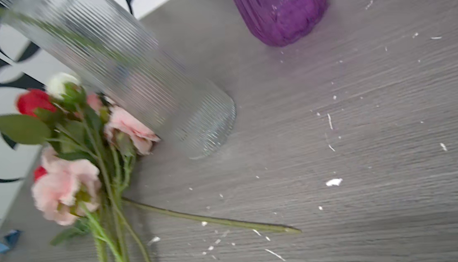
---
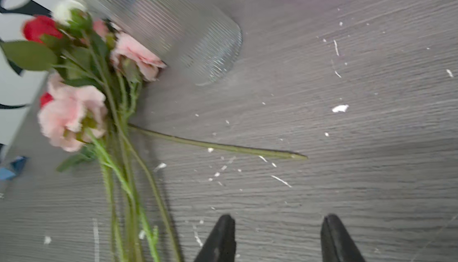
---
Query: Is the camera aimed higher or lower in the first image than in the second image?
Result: higher
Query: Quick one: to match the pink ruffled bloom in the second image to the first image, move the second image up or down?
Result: down
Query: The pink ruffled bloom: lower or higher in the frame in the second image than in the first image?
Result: higher
